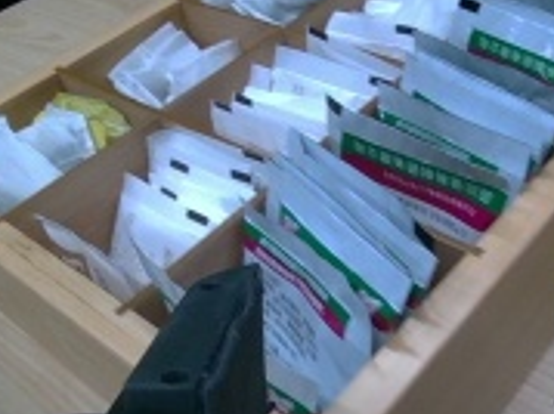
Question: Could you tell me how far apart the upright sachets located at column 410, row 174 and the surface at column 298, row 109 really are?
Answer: Around 60 millimeters.

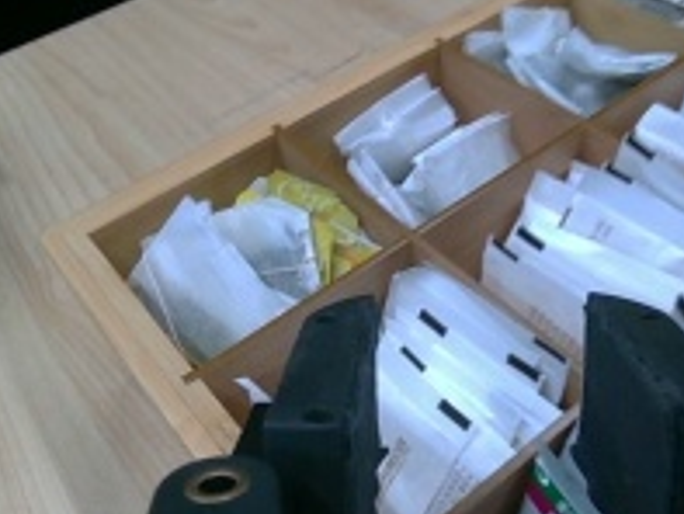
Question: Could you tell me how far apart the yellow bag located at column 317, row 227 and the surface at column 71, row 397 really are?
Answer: Around 126 millimeters.

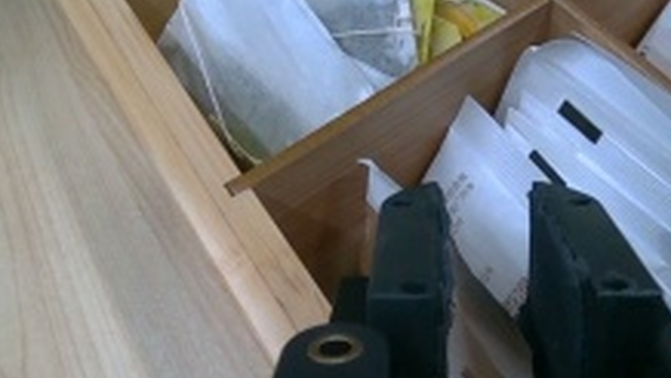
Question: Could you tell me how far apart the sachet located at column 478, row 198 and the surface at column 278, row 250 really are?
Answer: Around 43 millimeters.

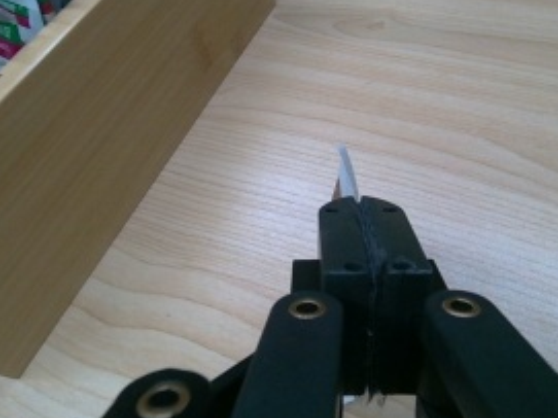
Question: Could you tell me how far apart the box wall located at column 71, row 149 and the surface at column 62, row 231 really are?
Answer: Around 32 millimeters.

